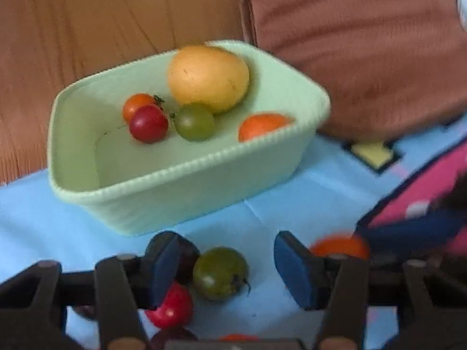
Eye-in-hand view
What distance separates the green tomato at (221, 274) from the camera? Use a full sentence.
The distance between the lens and the green tomato at (221, 274) is 16.0 cm.

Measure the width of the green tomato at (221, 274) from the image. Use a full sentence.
The green tomato at (221, 274) has a width of 2.7 cm.

